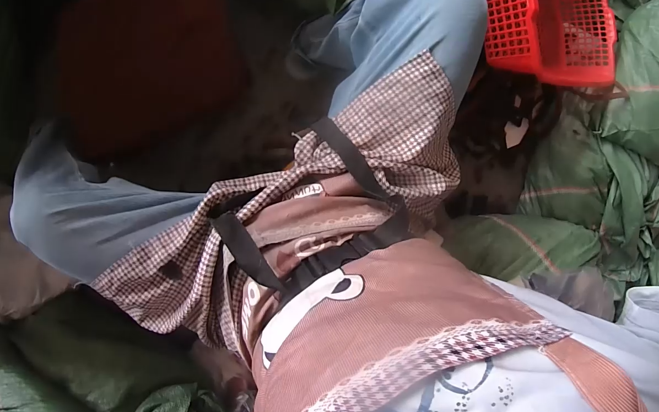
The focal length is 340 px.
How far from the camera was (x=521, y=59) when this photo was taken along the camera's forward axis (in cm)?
51.9

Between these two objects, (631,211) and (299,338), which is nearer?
(299,338)

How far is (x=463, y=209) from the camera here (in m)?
0.849

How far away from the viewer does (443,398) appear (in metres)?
0.129

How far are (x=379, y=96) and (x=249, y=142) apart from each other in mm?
424

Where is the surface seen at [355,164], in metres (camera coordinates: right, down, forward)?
(0.027, -0.044, 0.360)

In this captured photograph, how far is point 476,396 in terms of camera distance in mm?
123

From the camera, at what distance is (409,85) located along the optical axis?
1.161 ft

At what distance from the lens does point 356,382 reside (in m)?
0.150

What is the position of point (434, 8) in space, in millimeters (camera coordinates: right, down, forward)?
(113, -225, 326)

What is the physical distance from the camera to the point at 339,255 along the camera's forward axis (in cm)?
31.6

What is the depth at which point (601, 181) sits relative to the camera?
29.46 inches

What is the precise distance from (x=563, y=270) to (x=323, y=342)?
0.755 meters

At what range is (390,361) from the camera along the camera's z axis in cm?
15.1

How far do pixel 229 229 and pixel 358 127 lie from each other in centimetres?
18.7

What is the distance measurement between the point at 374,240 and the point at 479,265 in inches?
20.21

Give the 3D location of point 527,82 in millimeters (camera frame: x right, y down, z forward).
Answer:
(570, -357, 819)

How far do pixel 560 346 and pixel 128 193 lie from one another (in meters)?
0.453

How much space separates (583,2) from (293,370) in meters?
1.181
